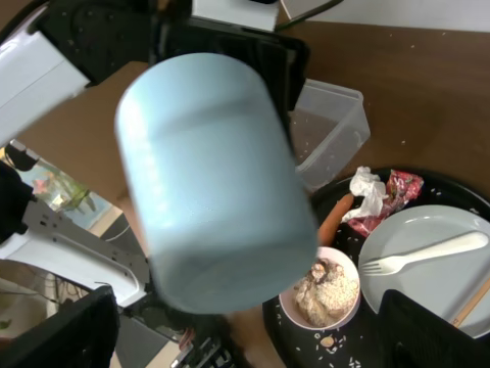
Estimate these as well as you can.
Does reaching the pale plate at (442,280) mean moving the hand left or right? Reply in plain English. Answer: Going by the photo, right.
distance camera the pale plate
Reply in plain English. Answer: Depth: 431 mm.
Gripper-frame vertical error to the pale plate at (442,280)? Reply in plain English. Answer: Move 223 mm down.
